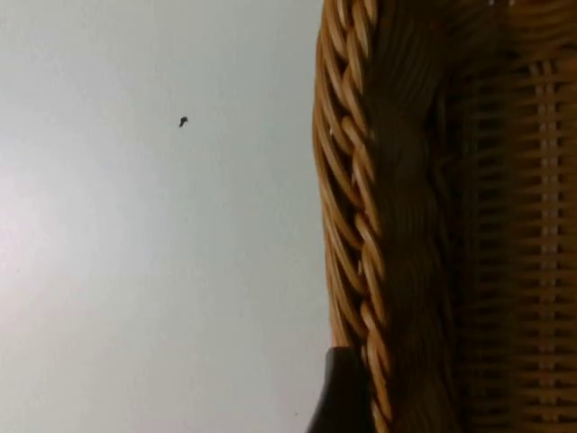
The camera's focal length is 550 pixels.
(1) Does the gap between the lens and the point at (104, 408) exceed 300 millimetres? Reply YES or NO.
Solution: NO.
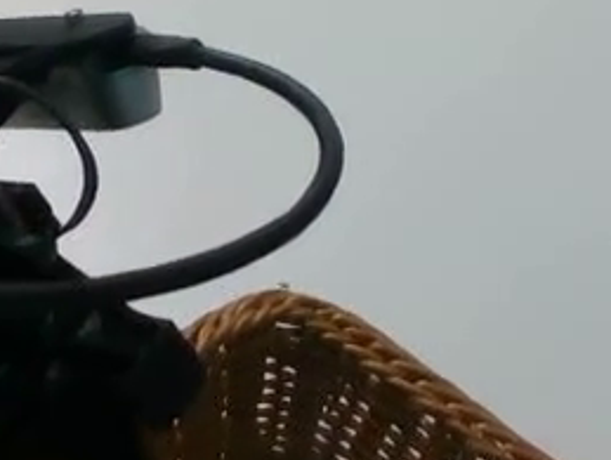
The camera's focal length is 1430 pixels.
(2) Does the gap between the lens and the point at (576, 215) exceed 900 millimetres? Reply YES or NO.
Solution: NO.
